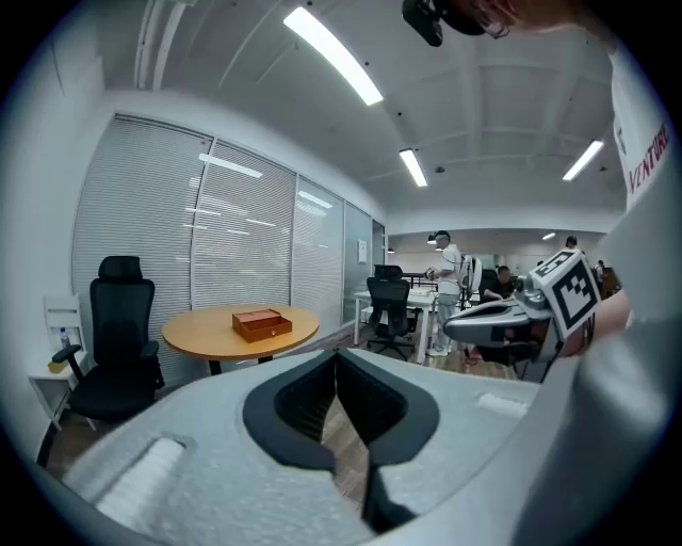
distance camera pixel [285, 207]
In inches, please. Around 73.6 in
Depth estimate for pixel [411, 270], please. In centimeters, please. Around 490.1 cm
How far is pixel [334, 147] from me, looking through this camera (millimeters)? Around 2562 mm
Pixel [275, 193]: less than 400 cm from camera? Yes
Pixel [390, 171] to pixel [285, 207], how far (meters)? Around 2.921 m
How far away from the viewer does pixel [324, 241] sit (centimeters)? Around 244.7 cm
